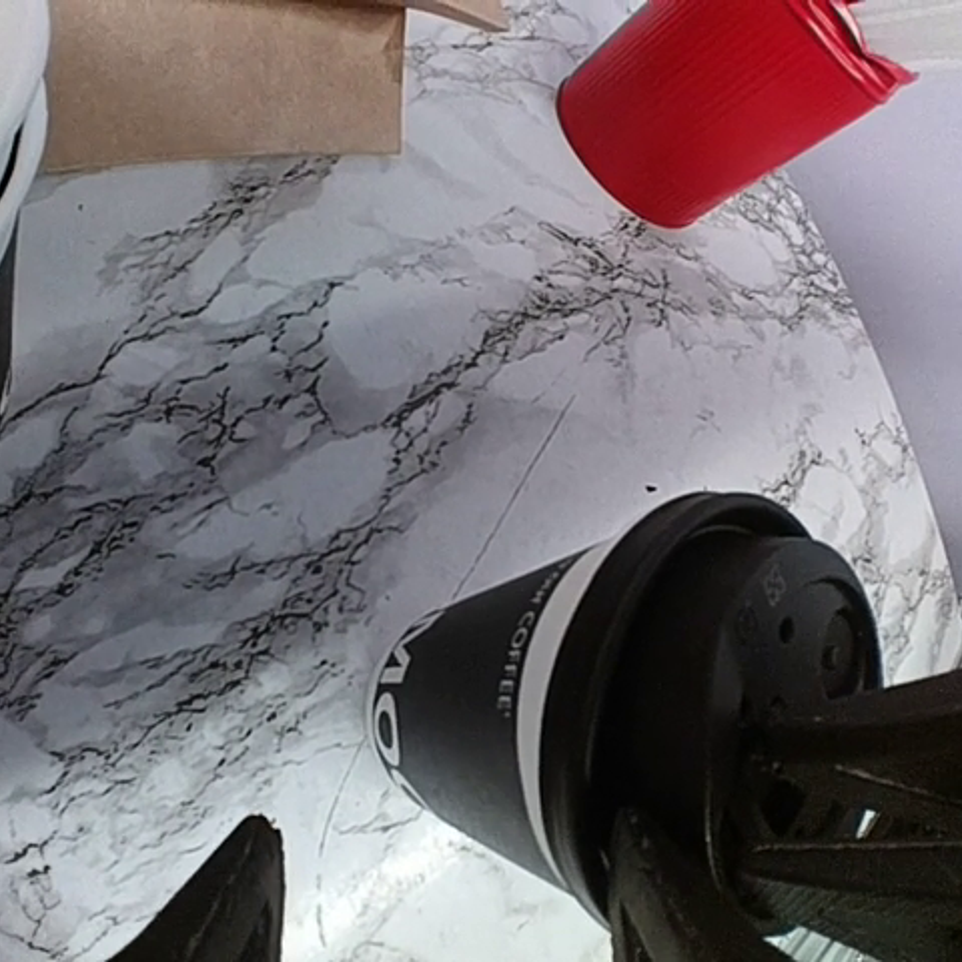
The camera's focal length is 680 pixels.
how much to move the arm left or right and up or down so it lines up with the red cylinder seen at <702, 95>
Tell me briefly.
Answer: Adjust 0.114 meters to the right and 0.143 meters up.
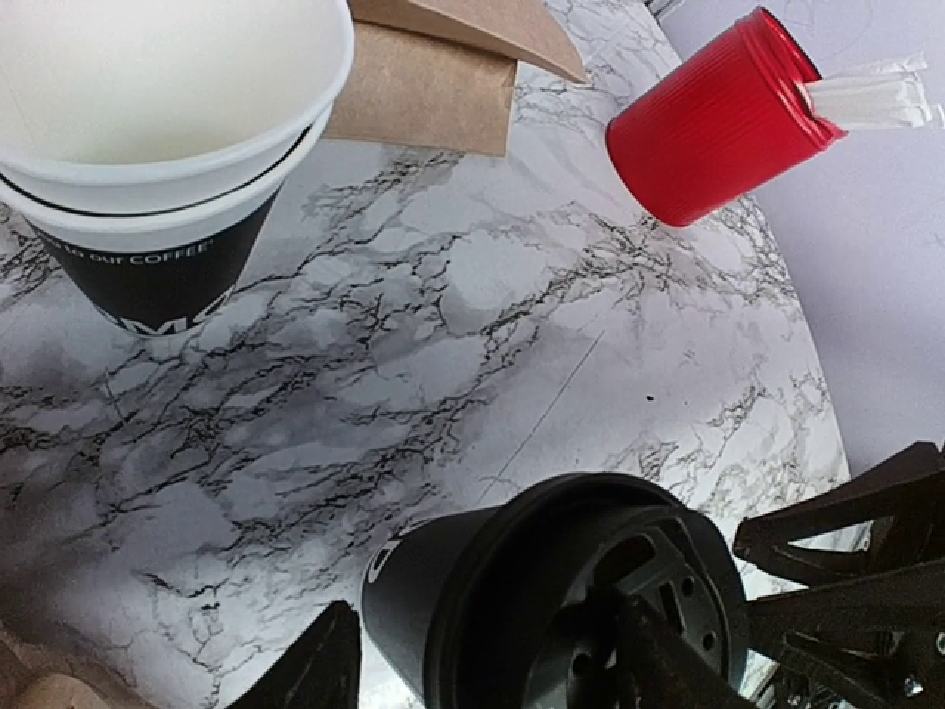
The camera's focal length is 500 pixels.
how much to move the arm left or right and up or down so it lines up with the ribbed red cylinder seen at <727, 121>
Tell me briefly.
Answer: Adjust 0.154 meters to the right and 0.117 meters up.
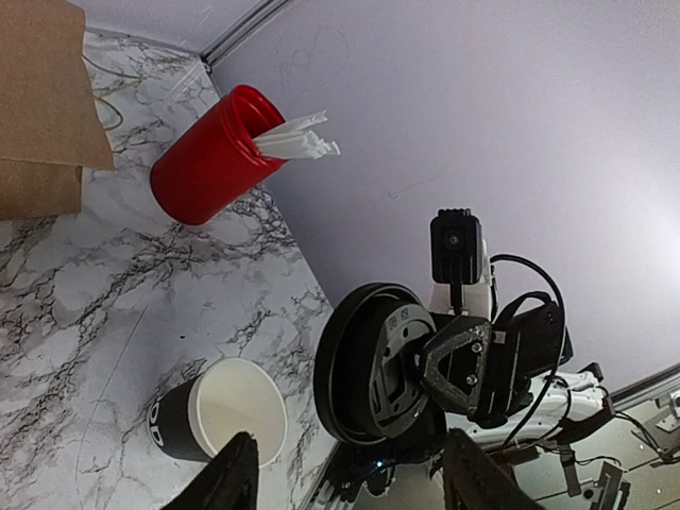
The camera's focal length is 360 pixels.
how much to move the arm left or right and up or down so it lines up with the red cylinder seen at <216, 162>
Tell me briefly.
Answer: Adjust 0.138 meters to the left and 0.037 meters up.
